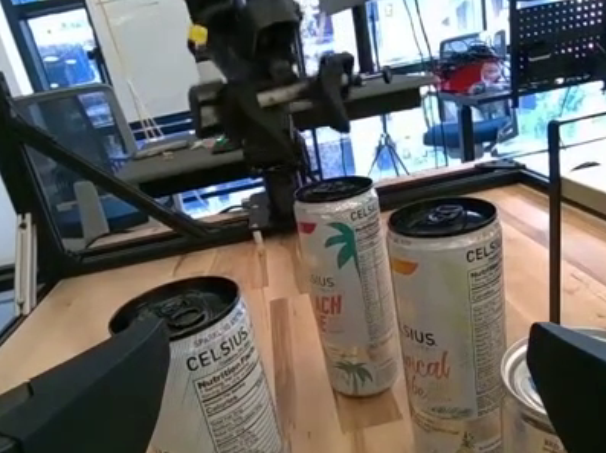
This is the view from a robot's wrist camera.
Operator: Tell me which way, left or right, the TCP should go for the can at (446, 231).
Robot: It's right for the can at (446, 231).
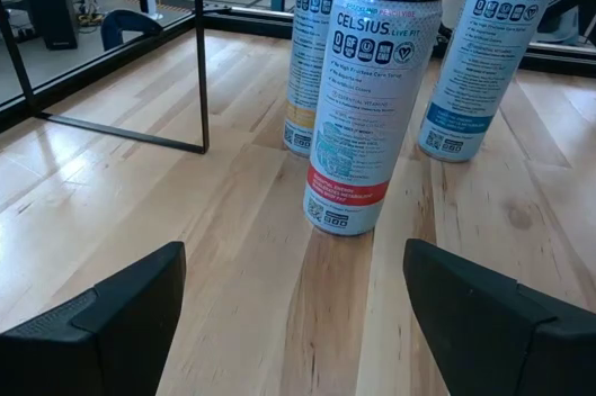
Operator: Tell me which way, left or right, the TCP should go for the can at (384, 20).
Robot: It's right for the can at (384, 20).
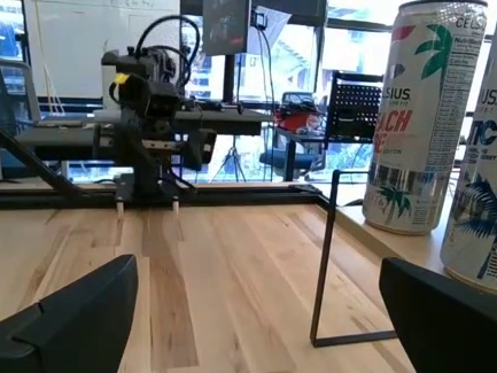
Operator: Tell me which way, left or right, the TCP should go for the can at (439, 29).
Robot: It's right for the can at (439, 29).
